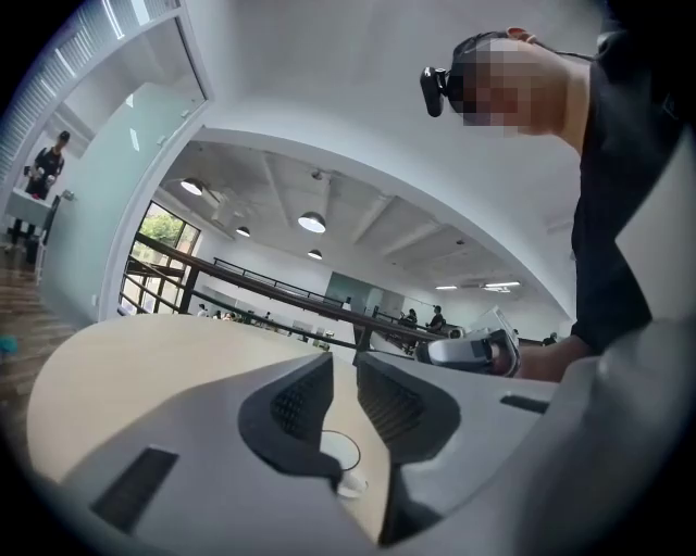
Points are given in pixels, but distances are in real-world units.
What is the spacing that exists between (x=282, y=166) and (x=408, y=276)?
21.471 ft

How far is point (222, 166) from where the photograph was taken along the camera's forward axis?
304.5cm

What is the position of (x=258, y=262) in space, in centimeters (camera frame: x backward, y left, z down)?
(-604.2, 353.8, -58.9)

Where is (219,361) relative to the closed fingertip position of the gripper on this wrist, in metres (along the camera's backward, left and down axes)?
(-0.294, 0.410, 0.212)

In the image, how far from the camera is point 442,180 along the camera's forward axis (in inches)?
51.27

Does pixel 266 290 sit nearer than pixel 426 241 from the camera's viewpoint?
Yes

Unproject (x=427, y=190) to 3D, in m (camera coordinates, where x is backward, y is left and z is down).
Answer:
(-1.252, -0.705, -0.758)

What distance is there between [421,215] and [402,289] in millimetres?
4156

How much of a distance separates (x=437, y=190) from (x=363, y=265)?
5.70 metres

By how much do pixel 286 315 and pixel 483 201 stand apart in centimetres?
646.1

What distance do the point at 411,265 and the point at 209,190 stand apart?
23.780ft

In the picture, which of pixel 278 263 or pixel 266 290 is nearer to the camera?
pixel 266 290

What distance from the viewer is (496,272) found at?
4731mm

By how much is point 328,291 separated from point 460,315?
238.44 inches

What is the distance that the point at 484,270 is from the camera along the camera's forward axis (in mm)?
4981

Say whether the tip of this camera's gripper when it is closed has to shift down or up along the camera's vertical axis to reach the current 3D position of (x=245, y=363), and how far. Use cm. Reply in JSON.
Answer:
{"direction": "down", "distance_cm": 23.9}

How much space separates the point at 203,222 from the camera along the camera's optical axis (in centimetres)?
401.8

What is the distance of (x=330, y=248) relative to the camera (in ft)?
21.83

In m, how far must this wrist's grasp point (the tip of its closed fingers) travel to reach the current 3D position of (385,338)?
6.09

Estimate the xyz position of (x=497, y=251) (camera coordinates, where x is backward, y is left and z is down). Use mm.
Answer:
(-1573, -1829, -313)

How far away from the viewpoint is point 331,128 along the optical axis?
113.1 centimetres

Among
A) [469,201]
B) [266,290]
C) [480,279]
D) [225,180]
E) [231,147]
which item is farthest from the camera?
[480,279]

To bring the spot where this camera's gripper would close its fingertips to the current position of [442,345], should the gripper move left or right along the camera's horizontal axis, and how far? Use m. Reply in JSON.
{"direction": "right", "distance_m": 0.084}

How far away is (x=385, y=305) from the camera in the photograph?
720.7 cm

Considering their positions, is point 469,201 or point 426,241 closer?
point 469,201

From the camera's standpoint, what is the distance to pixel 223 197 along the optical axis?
3.17 m

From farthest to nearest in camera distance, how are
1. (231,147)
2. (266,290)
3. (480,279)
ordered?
(480,279), (231,147), (266,290)
